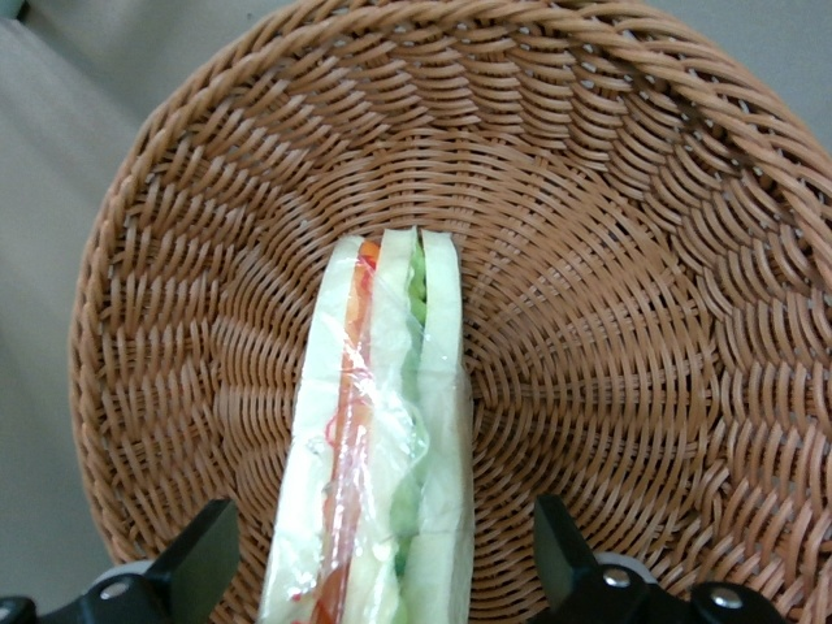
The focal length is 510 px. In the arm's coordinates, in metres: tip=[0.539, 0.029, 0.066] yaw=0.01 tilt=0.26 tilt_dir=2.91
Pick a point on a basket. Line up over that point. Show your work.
Basket: at (631, 195)
Where the gripper would land: (382, 480)
Offset right in the image ≈ 0.081 m
Offset up in the image ≈ 0.095 m
Image right, in the arm's axes = (cos(yaw), sin(yaw)) = (cos(0.01), sin(0.01)) = (1.000, 0.010)
Image up, in the arm's axes = (-sin(yaw), cos(yaw)) = (-0.010, 1.000)
Move = offset right × image right + offset up × image up = 0.081 × (1.000, 0.010) + 0.095 × (-0.010, 1.000) = (0.080, 0.096) m
New position = tip + move = (0.539, 0.029) + (0.080, 0.096) = (0.619, 0.125) m
Length of the move = √(0.080² + 0.096²) = 0.125 m
Lined up already (within 0.02 m)? 0.125 ≥ 0.02, so no
